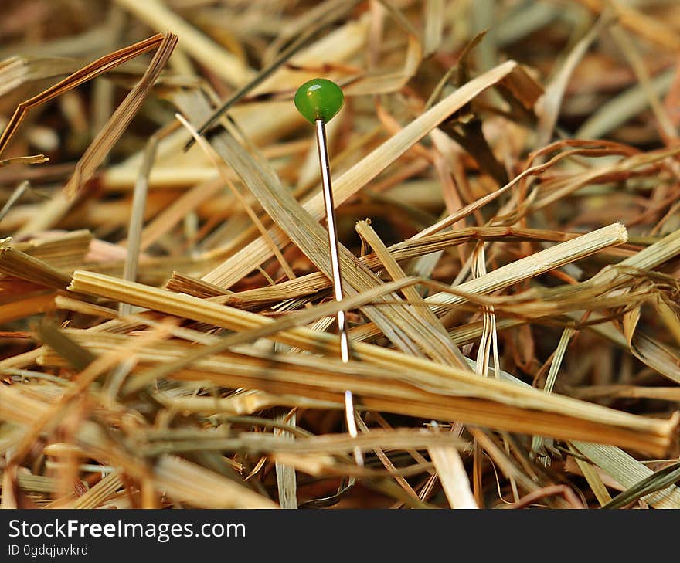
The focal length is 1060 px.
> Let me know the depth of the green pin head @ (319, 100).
From the viewpoint of this photo, the green pin head @ (319, 100) is 3.5 inches away.
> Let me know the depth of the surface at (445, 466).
From the viewpoint of this photo, the surface at (445, 466) is 3.0 inches away.
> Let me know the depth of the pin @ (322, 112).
From the viewpoint of this photo, the pin @ (322, 112) is 3.5 inches away.
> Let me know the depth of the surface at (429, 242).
From the viewpoint of this photo, the surface at (429, 242) is 3.5 inches away.
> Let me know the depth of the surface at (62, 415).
From the viewpoint of this photo, the surface at (62, 415) is 2.9 inches away.
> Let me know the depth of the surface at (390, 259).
From the viewpoint of this photo, the surface at (390, 259) is 3.4 inches away.
